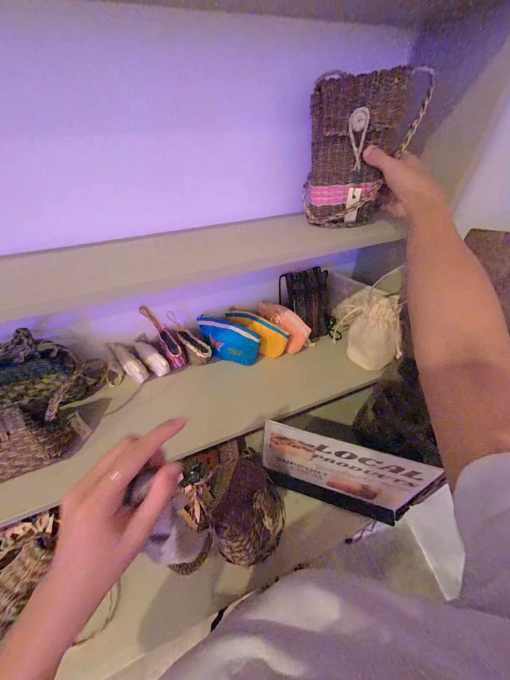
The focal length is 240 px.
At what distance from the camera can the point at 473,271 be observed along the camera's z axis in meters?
0.266

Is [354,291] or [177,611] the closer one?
[177,611]

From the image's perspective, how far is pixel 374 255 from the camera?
591 millimetres

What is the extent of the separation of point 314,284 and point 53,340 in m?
0.558

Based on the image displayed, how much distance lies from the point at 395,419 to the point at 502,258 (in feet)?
1.011

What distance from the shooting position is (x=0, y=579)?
1.080 ft

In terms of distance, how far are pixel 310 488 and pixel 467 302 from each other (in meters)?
0.489

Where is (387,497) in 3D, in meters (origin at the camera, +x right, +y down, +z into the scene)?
(0.269, 0.318, 0.479)

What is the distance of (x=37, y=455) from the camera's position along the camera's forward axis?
0.391 meters

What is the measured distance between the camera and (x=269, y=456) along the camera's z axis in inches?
21.01

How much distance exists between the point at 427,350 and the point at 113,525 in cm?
33.3

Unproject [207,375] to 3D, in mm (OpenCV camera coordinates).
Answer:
(-115, 86, 570)

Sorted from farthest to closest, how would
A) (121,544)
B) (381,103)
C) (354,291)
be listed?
(354,291) > (381,103) > (121,544)

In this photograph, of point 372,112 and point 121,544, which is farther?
point 372,112

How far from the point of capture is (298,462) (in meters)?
0.520

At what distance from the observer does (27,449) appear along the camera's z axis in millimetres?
384

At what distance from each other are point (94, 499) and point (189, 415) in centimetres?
36.9

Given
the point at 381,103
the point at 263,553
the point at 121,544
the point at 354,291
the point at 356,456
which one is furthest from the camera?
the point at 354,291

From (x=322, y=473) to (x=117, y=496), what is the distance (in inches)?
17.57

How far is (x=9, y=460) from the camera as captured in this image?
1.239 ft

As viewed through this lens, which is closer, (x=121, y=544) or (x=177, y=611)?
(x=121, y=544)

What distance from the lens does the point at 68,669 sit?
0.365 m

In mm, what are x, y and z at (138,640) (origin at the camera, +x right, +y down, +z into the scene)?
(-203, 522, 411)
